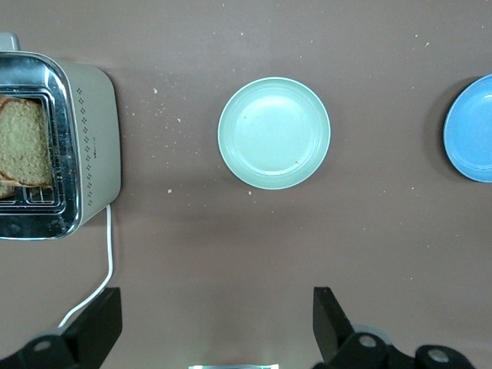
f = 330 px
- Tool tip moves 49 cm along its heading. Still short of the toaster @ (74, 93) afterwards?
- no
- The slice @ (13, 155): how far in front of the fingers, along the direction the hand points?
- roughly 22.7 cm
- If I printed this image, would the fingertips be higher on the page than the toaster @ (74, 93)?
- no
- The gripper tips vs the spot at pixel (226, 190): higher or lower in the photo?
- lower
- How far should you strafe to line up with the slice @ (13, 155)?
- 26.0 cm left
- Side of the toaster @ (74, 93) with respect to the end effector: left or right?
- left
